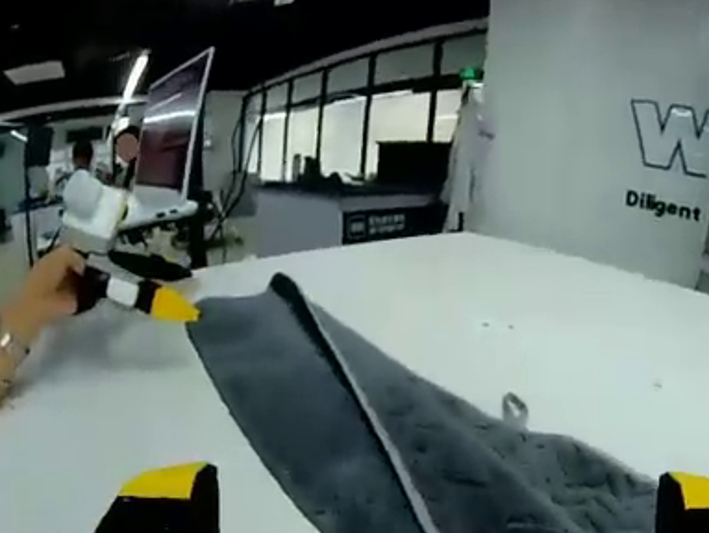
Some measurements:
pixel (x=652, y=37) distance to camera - 1.68 m
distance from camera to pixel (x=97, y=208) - 0.33 m
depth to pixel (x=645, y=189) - 1.95 m
